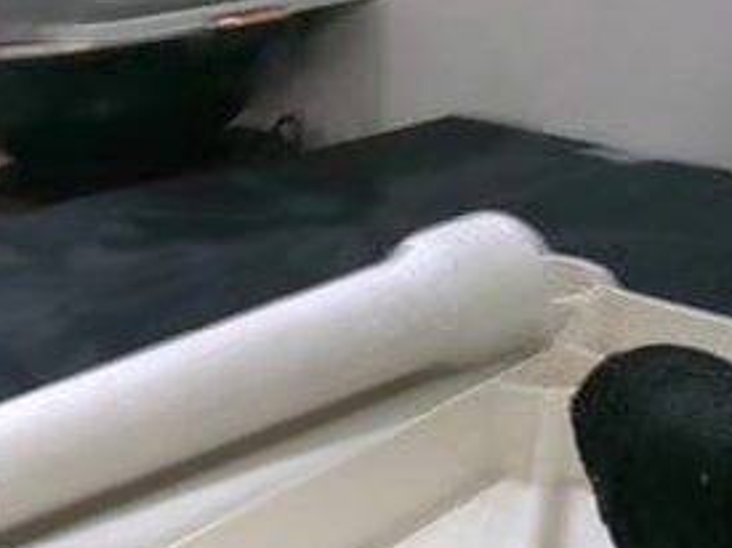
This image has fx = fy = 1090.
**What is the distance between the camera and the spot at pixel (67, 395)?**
about 31.3 cm

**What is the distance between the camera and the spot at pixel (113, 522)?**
about 32.1 cm

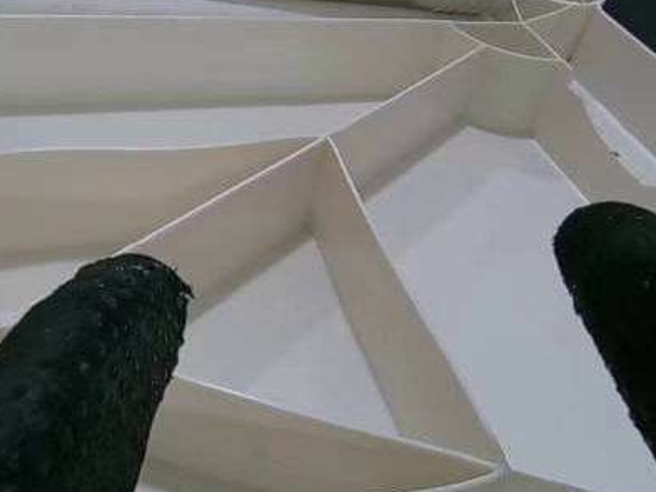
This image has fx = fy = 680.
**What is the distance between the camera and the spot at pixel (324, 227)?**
about 22.2 cm

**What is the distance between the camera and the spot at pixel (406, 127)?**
about 26.9 cm

